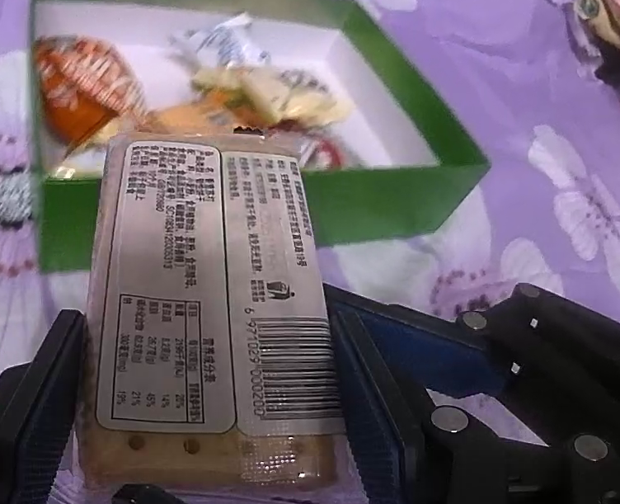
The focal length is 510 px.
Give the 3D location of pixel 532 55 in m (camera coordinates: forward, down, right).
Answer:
(0.673, -0.277, 0.347)

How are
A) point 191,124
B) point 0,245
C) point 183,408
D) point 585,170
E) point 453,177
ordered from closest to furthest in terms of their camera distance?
point 183,408 → point 0,245 → point 191,124 → point 453,177 → point 585,170

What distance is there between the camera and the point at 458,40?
612 millimetres

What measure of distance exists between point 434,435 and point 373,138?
0.348 meters

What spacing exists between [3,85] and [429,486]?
325 mm

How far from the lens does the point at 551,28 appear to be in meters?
0.683

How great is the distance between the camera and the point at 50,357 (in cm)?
8.8

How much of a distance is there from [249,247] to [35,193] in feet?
0.371

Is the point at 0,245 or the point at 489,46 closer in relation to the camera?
the point at 0,245

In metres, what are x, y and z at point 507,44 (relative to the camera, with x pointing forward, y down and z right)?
(0.634, -0.276, 0.289)

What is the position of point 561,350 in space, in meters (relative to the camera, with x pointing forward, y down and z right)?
(0.128, 0.029, 0.071)

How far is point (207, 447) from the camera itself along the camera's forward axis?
0.096 metres

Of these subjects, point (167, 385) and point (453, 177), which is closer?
point (167, 385)

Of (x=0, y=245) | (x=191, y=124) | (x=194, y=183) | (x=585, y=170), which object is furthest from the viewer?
(x=585, y=170)

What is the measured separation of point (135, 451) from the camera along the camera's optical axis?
0.091 meters

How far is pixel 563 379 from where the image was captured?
0.116 meters

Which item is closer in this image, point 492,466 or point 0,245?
point 492,466

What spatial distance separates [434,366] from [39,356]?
3.71 inches

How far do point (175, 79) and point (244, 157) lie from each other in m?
0.236

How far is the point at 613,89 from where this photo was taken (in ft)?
2.560

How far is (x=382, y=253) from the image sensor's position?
328 millimetres

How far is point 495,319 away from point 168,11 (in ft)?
1.041

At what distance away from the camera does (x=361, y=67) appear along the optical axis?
1.334 ft
